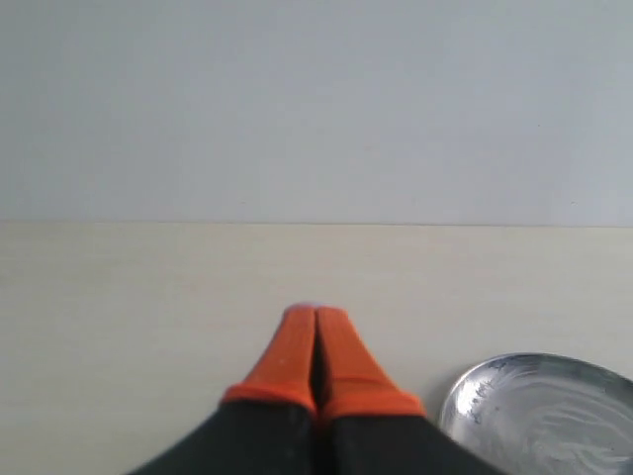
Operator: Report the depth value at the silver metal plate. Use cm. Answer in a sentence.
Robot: The silver metal plate sits about 45.0 centimetres away.
